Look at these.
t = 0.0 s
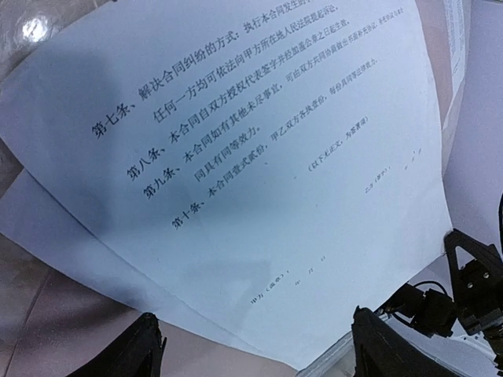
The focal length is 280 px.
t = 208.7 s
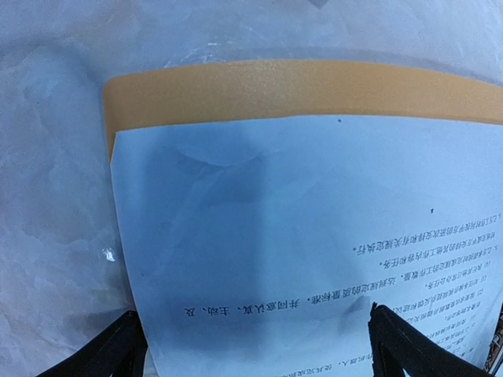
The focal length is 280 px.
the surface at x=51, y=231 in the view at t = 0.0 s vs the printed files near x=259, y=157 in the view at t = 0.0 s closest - the surface at x=51, y=231 in the view at t = 0.0 s
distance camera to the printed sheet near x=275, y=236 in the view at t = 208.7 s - 9.4 cm
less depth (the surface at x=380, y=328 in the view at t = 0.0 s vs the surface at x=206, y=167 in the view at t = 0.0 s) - the surface at x=380, y=328 in the view at t = 0.0 s
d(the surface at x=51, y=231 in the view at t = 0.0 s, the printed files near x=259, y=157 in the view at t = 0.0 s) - 8.2 cm
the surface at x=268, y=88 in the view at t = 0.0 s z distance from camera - 10.3 cm
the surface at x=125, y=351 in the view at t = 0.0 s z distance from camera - 6.6 cm
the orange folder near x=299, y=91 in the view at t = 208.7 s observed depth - 9.2 cm
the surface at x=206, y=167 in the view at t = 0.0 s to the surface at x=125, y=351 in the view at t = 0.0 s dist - 6.8 cm
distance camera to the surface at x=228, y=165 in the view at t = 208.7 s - 8.9 cm
